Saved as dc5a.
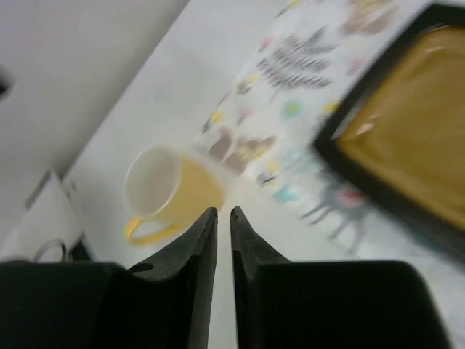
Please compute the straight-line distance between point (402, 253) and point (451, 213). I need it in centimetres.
5.3 cm
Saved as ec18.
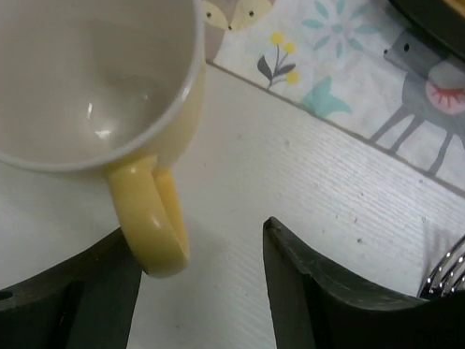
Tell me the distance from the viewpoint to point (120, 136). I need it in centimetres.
18.9 cm
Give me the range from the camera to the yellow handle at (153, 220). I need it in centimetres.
10.2 cm
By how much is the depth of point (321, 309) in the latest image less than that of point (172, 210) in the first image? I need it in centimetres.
21.8 cm
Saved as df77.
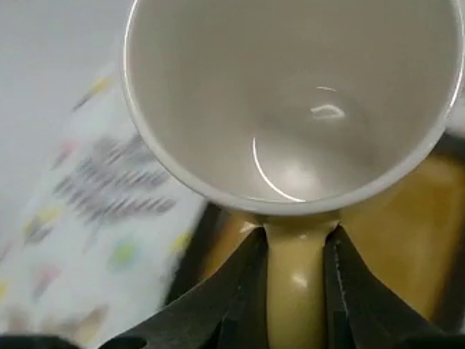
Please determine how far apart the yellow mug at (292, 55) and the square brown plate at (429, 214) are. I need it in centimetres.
23.7 cm
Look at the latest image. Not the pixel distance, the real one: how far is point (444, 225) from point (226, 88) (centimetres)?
24.6 cm
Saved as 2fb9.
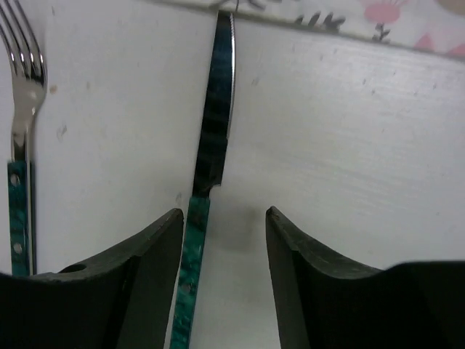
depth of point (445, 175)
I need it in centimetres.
15.7 cm
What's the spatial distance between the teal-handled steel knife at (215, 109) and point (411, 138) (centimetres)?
11.0 cm
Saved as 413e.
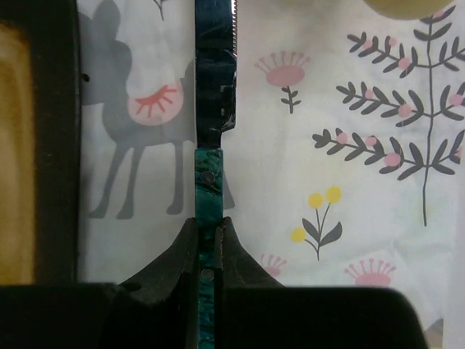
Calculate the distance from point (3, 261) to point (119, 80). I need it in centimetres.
11.0 cm
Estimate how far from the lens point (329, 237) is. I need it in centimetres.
16.4 cm
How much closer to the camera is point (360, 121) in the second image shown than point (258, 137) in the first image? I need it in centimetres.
15.4 cm
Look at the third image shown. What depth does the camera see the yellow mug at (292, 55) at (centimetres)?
17.0 cm
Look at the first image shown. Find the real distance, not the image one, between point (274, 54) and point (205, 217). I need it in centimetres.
31.7 cm
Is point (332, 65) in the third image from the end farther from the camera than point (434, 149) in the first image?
No
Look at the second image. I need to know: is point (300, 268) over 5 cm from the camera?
Yes
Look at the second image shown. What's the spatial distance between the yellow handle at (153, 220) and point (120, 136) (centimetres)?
9.9 cm
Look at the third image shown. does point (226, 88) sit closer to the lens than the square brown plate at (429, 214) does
Yes
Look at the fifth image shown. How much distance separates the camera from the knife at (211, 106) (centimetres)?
13.5 cm
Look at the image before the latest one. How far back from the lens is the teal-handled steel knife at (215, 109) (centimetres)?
16.6 cm
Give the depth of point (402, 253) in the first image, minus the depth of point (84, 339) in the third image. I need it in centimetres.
-17.1 cm
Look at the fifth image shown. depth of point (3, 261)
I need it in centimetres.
16.0 cm
